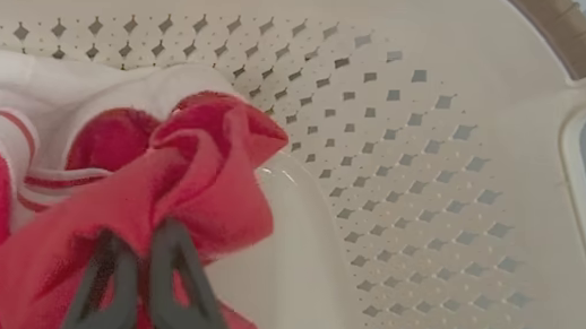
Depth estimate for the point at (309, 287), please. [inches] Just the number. 9.5
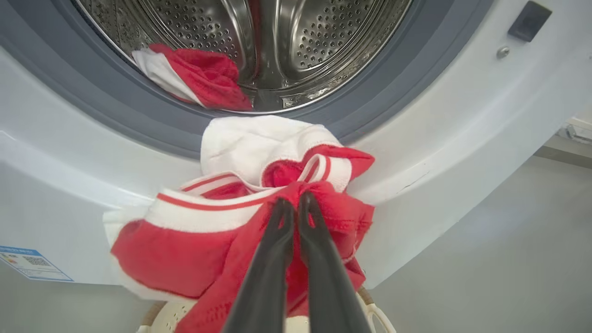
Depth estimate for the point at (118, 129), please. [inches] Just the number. 6.9
